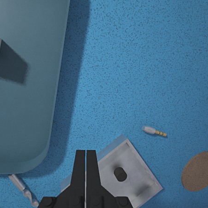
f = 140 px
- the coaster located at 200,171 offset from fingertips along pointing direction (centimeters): 11.1
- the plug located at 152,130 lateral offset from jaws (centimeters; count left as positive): -11.4
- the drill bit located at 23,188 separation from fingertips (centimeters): 16.6
